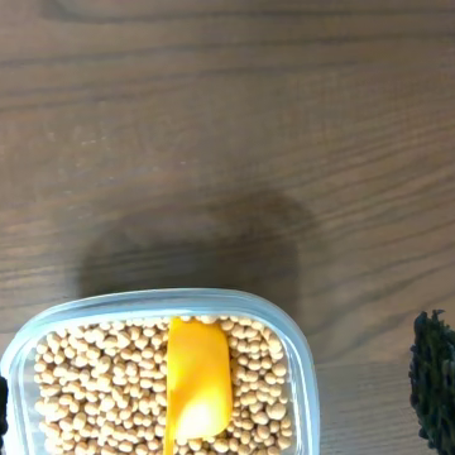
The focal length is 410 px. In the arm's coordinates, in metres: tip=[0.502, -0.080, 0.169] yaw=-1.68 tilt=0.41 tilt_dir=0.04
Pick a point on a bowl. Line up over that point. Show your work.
Bowl: at (163, 302)
Where the gripper would land: (207, 289)
Offset right in the image ≈ -0.022 m
Offset up in the image ≈ -0.006 m
Image right, in the arm's axes = (cos(yaw), sin(yaw)) = (cos(-1.68), sin(-1.68)) = (-0.109, -0.994)
Image up, in the arm's axes = (-sin(yaw), cos(yaw)) = (0.994, -0.109)
Move = offset right × image right + offset up × image up = -0.022 × (-0.109, -0.994) + (-0.006) × (0.994, -0.109) = (-0.004, 0.023) m
Target = tip + move = (0.502, -0.080) + (-0.004, 0.023) = (0.498, -0.057) m
Distance to move = √((-0.004)² + 0.023²) = 0.023 m
Lined up before moving (within 0.02 m)? 0.023 ≥ 0.02, so no
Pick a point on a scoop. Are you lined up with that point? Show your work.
Scoop: at (200, 383)
Where the gripper would land: (207, 289)
Offset right in the image ≈ -0.003 m
Offset up in the image ≈ -0.047 m
Image right, in the arm's axes = (cos(yaw), sin(yaw)) = (cos(-1.68), sin(-1.68)) = (-0.109, -0.994)
Image up, in the arm's axes = (-sin(yaw), cos(yaw)) = (0.994, -0.109)
Move = offset right × image right + offset up × image up = -0.003 × (-0.109, -0.994) + (-0.047) × (0.994, -0.109) = (-0.046, 0.008) m
Target = tip + move = (0.502, -0.080) + (-0.046, 0.008) = (0.456, -0.072) m
Distance to move = √((-0.046)² + 0.008²) = 0.047 m
Lined up (within 0.02 m)? 0.047 ≥ 0.02, so no
